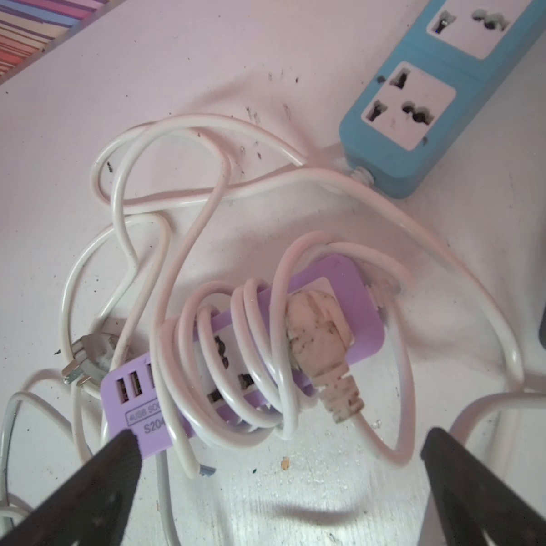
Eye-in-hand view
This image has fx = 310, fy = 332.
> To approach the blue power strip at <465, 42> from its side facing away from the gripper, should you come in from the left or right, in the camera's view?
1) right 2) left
1
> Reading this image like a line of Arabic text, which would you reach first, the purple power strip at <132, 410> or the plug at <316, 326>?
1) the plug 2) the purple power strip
1
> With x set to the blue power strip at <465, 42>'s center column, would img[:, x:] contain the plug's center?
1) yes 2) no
2
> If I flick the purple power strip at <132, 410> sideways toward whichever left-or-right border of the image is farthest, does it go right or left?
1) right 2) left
1
